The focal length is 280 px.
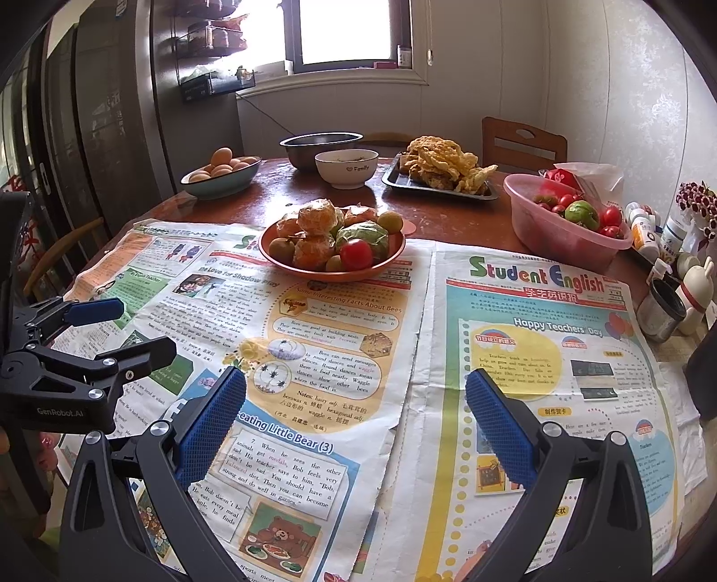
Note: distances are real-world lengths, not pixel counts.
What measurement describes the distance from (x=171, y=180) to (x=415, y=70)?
1099 millimetres

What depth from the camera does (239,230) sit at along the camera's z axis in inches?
13.61

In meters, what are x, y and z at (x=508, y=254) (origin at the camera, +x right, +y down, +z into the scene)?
(0.173, -0.046, 0.275)

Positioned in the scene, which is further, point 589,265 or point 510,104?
point 510,104

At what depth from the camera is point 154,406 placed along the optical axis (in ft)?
0.516

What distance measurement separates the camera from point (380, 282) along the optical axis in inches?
10.31

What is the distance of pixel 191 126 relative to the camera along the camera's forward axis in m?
0.761

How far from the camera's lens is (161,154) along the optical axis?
66.4 centimetres

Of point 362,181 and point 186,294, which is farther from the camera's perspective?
point 362,181

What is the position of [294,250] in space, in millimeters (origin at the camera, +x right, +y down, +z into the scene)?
(-61, -45, 267)

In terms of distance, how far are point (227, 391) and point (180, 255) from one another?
308mm

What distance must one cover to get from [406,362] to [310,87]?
4.290ft

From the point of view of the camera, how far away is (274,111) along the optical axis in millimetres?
1063

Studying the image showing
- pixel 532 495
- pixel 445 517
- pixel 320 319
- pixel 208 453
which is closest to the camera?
pixel 532 495

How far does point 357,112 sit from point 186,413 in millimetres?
1331

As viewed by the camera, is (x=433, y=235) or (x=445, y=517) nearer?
(x=445, y=517)

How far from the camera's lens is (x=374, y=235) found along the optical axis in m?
0.254

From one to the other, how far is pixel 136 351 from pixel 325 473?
0.126 metres

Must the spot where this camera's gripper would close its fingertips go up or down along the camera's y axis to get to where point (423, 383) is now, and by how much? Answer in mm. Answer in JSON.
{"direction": "down", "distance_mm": 24}

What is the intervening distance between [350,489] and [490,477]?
0.272 ft

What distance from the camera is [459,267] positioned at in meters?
0.273

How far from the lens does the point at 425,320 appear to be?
222 mm

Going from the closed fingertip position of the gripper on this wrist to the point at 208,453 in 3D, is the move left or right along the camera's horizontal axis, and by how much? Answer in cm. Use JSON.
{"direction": "left", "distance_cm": 5.0}

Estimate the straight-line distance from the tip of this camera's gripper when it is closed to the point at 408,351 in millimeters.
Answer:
80

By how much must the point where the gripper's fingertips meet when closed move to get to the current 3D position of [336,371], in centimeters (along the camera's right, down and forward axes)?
(-1.4, 1.7, 5.9)

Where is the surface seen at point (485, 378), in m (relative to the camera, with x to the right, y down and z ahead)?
(0.052, 0.033, 0.098)

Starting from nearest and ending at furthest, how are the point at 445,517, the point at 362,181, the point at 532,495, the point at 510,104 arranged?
1. the point at 532,495
2. the point at 445,517
3. the point at 362,181
4. the point at 510,104
